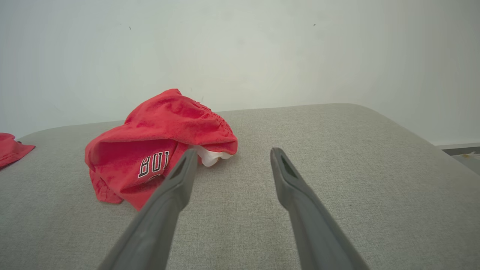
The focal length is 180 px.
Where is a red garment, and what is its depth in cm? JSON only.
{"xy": [134, 154], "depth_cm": 22.6}
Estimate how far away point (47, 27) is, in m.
0.574
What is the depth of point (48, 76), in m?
0.651
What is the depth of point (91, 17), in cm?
56.4
